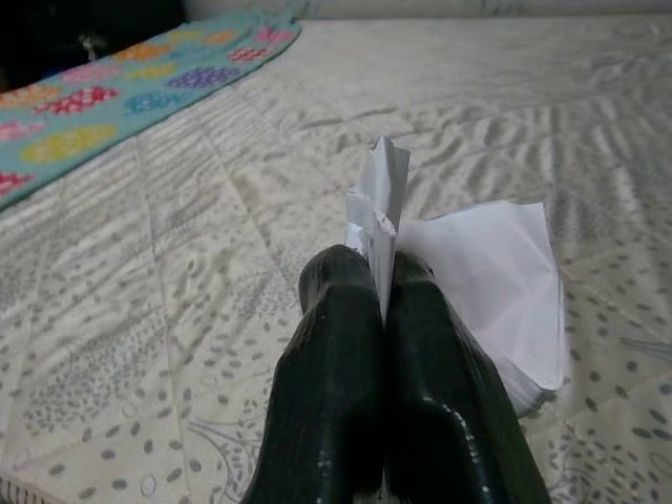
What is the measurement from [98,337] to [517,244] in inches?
12.77

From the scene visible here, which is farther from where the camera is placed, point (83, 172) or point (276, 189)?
point (83, 172)

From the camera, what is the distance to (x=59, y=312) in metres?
0.357

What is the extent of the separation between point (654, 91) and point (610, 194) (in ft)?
1.166

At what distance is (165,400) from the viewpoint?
27.6 cm

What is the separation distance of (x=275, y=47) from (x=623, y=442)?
109.4 cm

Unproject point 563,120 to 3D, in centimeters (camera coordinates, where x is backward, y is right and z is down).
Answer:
(-58.9, 31.8, -17.7)

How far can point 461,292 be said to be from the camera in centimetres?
10.9

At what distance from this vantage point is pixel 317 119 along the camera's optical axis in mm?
664

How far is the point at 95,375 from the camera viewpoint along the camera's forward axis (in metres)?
0.298

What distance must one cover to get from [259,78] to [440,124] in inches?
17.59

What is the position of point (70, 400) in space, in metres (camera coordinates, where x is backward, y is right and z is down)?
(-0.283, -0.175, 0.101)

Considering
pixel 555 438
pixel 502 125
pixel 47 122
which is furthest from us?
pixel 47 122

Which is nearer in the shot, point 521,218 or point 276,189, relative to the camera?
point 521,218

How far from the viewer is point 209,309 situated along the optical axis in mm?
341

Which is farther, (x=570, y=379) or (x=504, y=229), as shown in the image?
(x=570, y=379)

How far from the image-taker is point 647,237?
1.215ft

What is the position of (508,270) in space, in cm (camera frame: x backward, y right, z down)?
(-10.4, 4.3, 0.6)

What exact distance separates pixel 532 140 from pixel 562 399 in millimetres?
387

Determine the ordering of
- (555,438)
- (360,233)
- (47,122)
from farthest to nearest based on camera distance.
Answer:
1. (47,122)
2. (555,438)
3. (360,233)

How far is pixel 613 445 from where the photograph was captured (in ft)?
0.753

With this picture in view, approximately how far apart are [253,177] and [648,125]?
0.516m

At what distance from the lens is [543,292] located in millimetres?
96
